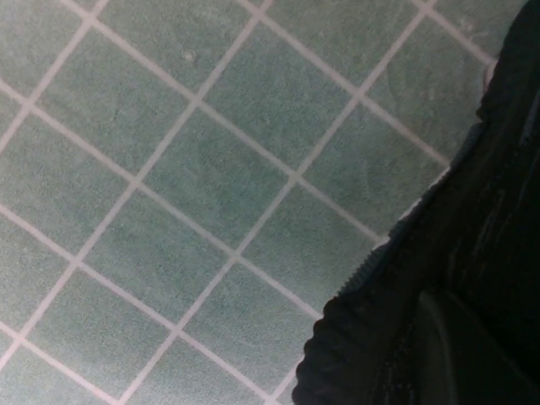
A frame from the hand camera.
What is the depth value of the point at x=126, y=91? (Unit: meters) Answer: Roughly 0.19 meters from the viewpoint.
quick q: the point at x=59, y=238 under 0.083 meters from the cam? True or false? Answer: False.
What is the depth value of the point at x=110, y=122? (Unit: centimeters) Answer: It's about 19 centimeters away.
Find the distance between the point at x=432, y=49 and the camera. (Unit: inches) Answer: The point at x=432, y=49 sits about 8 inches away.
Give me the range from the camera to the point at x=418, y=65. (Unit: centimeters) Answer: 20 centimeters.
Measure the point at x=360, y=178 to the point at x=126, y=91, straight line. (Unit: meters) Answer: That's roughly 0.10 meters.
